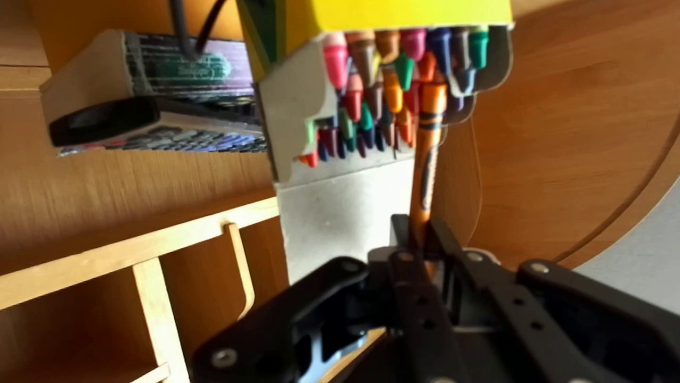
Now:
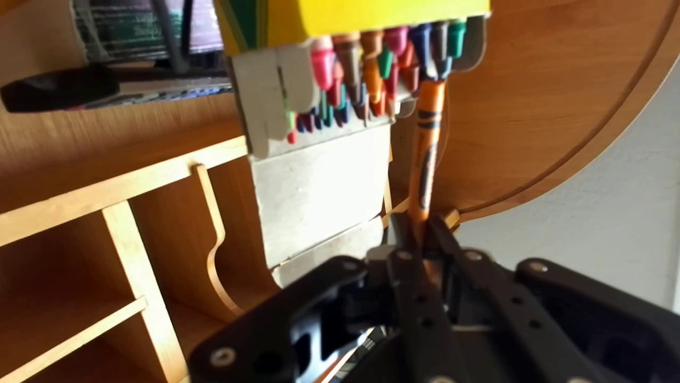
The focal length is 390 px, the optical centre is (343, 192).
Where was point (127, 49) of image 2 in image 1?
[171, 86]
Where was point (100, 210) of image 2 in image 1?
[130, 267]
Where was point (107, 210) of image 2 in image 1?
[137, 266]
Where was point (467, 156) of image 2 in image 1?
[503, 220]
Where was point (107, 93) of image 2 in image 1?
[147, 121]
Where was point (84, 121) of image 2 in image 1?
[125, 189]
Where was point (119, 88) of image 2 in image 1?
[159, 115]
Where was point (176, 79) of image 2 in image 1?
[214, 118]
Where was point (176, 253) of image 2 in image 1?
[202, 322]
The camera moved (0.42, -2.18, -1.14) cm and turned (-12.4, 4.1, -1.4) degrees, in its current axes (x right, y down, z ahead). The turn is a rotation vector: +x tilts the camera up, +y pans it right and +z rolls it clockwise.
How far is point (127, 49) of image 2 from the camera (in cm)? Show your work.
In image 1: (171, 86)
Lens distortion: small
Corrected for the turn = (171, 86) rotated by (12.4, -4.1, 1.4) degrees = (123, -23)
Parallax in y = -23 - 49 = -72 px
Pixels from centre = -23 - 192 = -215 px
Depth = (focal length × move down - pixels from centre × move ahead) / parallax = (390 × (-2.18) - (-215) × (-1.14)) / (-72) = (-850.2 - 245.1) / (-72) = -1095.3 / (-72) = 15.2 cm
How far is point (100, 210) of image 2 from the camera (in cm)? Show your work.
In image 1: (130, 267)
Lens distortion: small
Corrected for the turn = (130, 267) rotated by (12.4, -4.1, 1.4) degrees = (95, 177)
Parallax in y = 177 - 210 = -33 px
Pixels from centre = 177 - 192 = -15 px
Depth = (focal length × move down - pixels from centre × move ahead) / parallax = (390 × (-2.18) - (-15) × (-1.14)) / (-33) = (-850.2 - 17.1) / (-33) = -867.3 / (-33) = 26.3 cm
